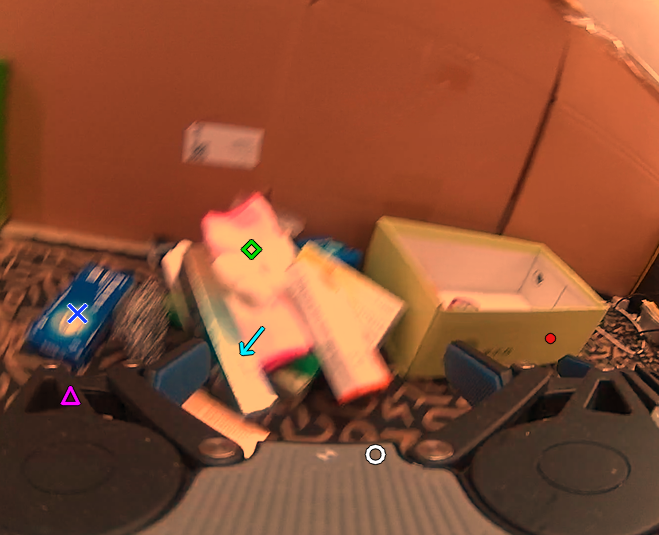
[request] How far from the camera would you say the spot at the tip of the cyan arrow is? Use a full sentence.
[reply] The spot at the tip of the cyan arrow has a depth from the camera of 26.1cm.
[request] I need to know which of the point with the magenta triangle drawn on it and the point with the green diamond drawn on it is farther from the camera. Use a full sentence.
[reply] Of the point with the magenta triangle drawn on it and the point with the green diamond drawn on it, the more distant from the viewpoint is the point with the green diamond drawn on it.
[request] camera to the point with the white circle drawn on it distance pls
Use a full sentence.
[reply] From the lens, the point with the white circle drawn on it is about 6.4cm away.
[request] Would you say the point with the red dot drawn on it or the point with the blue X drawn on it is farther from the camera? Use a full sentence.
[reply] Of the point with the red dot drawn on it and the point with the blue X drawn on it, the one sitting further away is the point with the red dot drawn on it.
